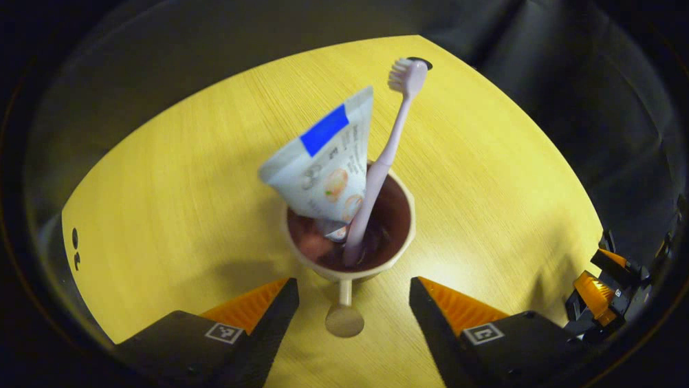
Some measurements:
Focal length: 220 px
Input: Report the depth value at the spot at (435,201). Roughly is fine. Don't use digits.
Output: Twenty-three centimetres
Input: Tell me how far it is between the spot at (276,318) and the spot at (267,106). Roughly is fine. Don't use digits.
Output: Twenty-nine centimetres
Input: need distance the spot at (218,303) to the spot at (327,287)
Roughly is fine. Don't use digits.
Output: Twelve centimetres
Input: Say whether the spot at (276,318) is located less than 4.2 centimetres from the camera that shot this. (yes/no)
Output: No
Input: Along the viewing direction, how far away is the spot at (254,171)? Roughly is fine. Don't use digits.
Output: Twenty-four centimetres
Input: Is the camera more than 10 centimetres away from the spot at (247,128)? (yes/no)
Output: Yes
